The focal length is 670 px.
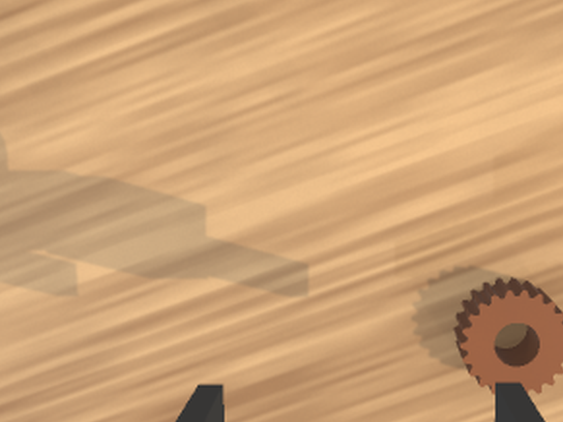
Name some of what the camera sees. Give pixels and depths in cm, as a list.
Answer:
- gear (523,357): 19.2 cm

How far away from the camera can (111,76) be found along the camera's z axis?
208 mm

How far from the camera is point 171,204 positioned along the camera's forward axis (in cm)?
21.1

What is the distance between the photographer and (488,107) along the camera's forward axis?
19.4 cm

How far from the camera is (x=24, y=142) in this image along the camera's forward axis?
8.43 inches

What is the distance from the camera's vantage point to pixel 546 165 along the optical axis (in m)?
0.194
